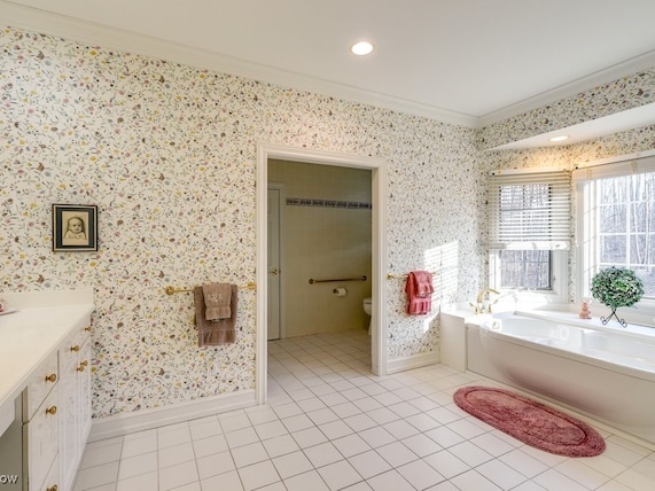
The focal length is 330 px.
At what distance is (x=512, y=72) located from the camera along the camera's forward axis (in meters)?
2.64

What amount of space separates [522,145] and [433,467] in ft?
10.1

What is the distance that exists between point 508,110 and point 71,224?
379 cm

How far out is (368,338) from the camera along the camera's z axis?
439cm

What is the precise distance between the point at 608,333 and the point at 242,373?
115 inches

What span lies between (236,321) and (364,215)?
9.62ft

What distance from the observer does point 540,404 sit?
2.60 m

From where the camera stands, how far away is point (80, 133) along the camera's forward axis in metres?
2.05

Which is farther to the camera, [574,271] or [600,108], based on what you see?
[574,271]

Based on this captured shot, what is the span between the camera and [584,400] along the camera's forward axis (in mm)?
2362

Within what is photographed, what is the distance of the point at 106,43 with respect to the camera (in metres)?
2.10

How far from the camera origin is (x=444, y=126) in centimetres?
347

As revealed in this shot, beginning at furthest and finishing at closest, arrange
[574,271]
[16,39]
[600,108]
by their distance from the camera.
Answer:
[574,271]
[600,108]
[16,39]

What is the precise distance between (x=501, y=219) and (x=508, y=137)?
86 centimetres

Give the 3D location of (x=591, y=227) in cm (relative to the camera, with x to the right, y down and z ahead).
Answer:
(255, -17, 329)

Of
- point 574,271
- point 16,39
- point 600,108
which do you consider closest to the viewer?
point 16,39

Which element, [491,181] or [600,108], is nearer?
[600,108]

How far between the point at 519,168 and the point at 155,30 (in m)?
3.53

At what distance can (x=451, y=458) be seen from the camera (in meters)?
2.00

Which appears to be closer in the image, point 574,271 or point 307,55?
point 307,55

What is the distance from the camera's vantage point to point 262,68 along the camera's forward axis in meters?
2.52

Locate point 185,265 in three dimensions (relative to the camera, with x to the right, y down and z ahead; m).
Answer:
(-1.00, 0.14, 2.33)

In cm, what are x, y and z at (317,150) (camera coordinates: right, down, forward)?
(-9, -79, 280)
